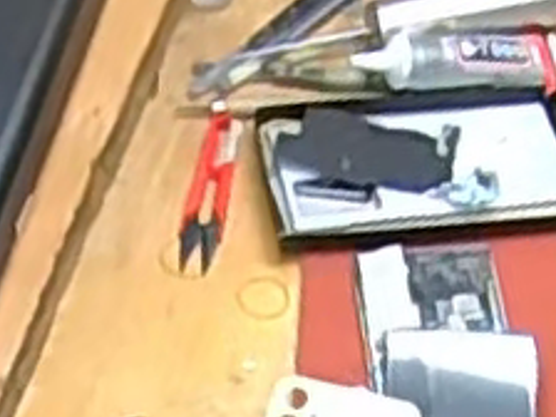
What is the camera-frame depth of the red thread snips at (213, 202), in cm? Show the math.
Edge pixels: (217, 110), (183, 272)
Actual size across the view ≈ 9.3 cm
Apparent size = √((217 - 183)² + (272 - 110)²) = 166 px
Focal length ≈ 1480 px
Depth = focal length · actual size / apparent size = 1480 · 9.3 / 166 = 82.9 cm
